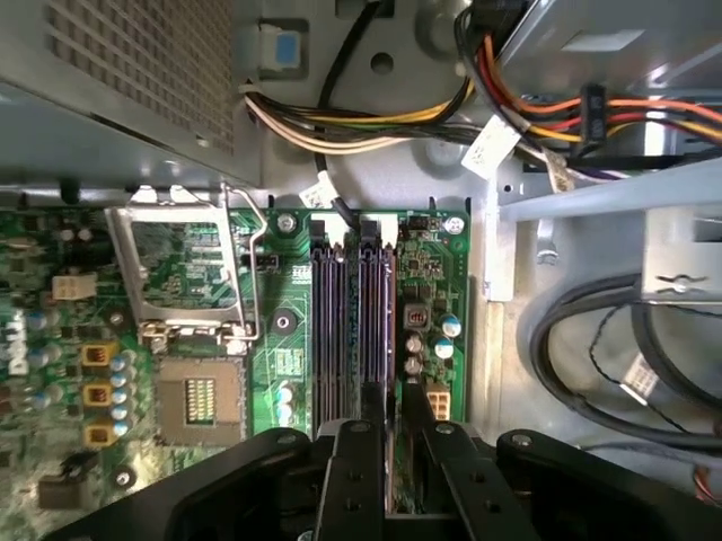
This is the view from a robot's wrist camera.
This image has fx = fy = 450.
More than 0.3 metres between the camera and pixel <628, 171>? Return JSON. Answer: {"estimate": false}
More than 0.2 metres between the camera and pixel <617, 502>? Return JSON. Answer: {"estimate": false}
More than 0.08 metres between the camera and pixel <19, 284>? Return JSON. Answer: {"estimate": true}
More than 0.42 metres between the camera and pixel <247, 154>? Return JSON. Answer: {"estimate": false}
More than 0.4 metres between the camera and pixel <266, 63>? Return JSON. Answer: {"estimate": false}
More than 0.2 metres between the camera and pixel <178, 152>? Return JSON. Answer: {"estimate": false}
